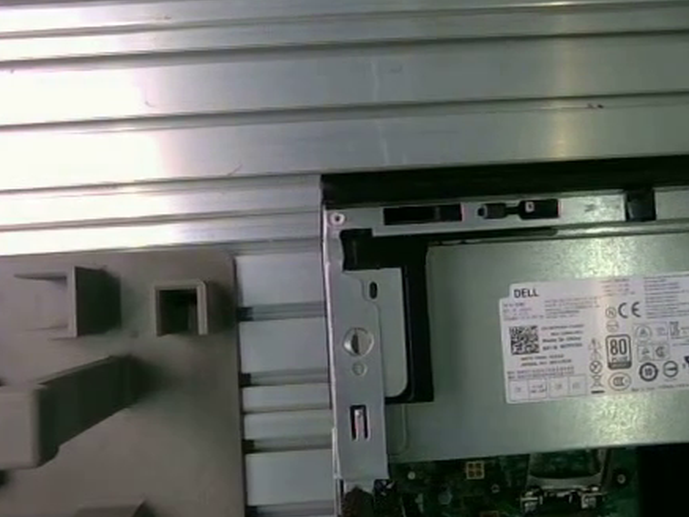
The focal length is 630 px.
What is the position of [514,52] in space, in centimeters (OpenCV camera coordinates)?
(10.7, -12.9, 39.4)

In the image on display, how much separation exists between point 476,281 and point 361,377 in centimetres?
5.4

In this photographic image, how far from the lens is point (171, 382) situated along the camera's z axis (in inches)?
14.49

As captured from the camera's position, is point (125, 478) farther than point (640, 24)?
No

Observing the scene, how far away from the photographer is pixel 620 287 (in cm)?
22.4

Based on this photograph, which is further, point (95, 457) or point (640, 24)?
point (640, 24)

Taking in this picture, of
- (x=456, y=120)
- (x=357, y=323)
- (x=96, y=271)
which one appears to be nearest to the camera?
(x=357, y=323)

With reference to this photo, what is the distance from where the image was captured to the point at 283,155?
384 millimetres

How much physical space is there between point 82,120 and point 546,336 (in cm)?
30.3

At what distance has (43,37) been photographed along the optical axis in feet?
1.258

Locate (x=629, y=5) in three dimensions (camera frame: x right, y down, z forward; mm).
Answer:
(181, -160, 398)

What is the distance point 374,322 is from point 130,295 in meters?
0.214

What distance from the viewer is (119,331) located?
368 mm

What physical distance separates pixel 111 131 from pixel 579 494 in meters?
0.353

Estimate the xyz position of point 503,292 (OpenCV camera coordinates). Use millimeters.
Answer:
(57, 12, 223)

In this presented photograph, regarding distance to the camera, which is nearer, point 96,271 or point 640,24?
point 96,271

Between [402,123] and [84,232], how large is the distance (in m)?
0.206

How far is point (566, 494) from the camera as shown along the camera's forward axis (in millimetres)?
357

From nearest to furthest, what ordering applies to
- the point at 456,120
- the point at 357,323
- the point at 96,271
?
the point at 357,323 < the point at 96,271 < the point at 456,120

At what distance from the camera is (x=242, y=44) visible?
388 mm

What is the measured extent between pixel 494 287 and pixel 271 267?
7.27 inches

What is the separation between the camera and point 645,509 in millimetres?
360

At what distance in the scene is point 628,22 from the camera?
1.304 feet
